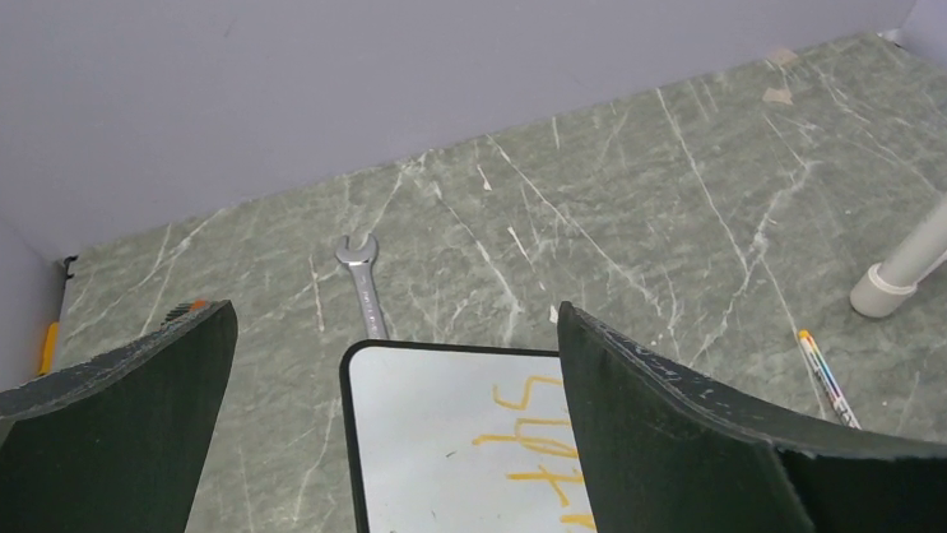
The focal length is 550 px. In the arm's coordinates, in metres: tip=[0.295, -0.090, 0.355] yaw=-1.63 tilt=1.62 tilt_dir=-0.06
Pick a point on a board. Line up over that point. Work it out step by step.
Board: at (462, 448)
Where the gripper would land: (445, 525)
Offset right in the picture ≈ 0.009 m
Offset up in the picture ≈ 0.047 m
Picture right, in the arm's axes = (cos(yaw), sin(yaw)) = (cos(-1.63), sin(-1.63)) = (-0.059, -0.998)
Picture up, in the arm's axes = (-sin(yaw), cos(yaw)) = (0.998, -0.059)
Move = offset right × picture right + offset up × picture up = 0.009 × (-0.059, -0.998) + 0.047 × (0.998, -0.059) = (0.046, -0.012) m
Goal = tip + move = (0.295, -0.090) + (0.046, -0.012) = (0.341, -0.102) m
Distance to move = √(0.046² + (-0.012)²) = 0.048 m
Lined up before moving (within 0.02 m)? 0.048 ≥ 0.02, so no
